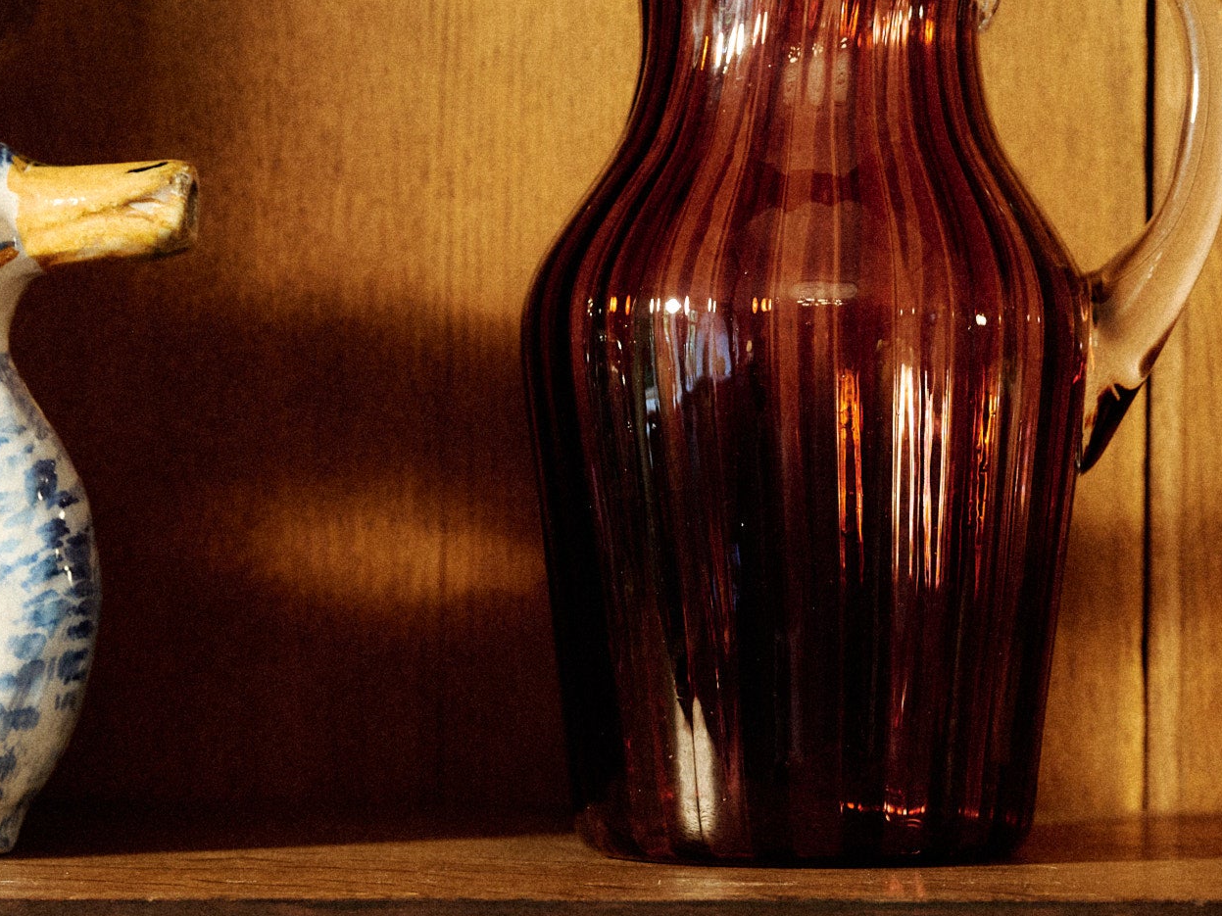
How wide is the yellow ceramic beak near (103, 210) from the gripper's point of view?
About 0.7 in, judging by the image.
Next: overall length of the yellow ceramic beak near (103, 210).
It's 1.4 in long.
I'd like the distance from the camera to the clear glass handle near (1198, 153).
About 20.3 in from the camera.
